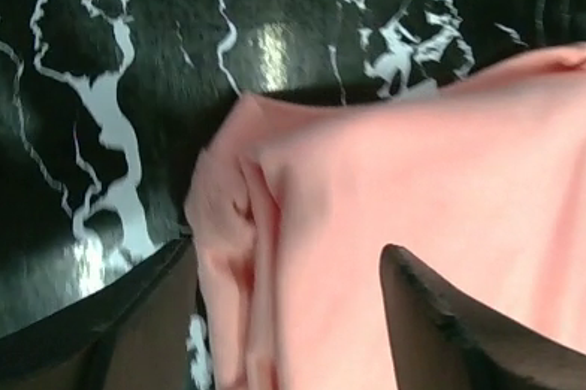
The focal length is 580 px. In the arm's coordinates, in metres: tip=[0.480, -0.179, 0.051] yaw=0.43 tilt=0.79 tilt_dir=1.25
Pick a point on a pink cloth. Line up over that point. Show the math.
Pink cloth: at (523, 178)
Going straight down, the gripper lands at: (242, 229)
Gap right in the image ~ 0.115 m
Gap up in the image ~ 0.000 m
Image right, in the arm's axes = (cos(yaw), sin(yaw)) = (cos(0.43), sin(0.43)) = (0.909, 0.417)
Image up, in the arm's axes = (-sin(yaw), cos(yaw)) = (-0.417, 0.909)
Move = gap right * image right + gap up * image up = 0.115 * (0.909, 0.417) + 0.000 * (-0.417, 0.909) = (0.105, 0.048) m
Goal = tip + move = (0.480, -0.179) + (0.105, 0.048) = (0.585, -0.131) m
Length of the move = sqrt(0.105**2 + 0.048**2) = 0.115 m
Lined up already (within 0.02 m)? 0.115 >= 0.02, so no
